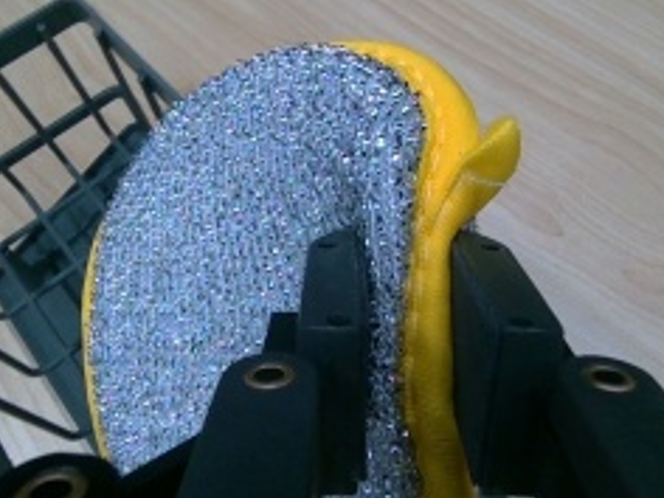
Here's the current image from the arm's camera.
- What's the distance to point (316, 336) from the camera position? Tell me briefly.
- About 7.5 cm.
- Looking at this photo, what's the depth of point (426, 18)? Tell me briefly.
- About 32.9 cm.
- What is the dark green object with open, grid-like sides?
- a basket
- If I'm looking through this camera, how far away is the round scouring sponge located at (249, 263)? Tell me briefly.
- Depth: 11.4 cm.
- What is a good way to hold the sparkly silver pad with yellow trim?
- pinch it firmly near its edge
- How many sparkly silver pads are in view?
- one
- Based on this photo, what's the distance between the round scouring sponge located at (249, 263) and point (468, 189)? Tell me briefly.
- I get 4.3 cm.
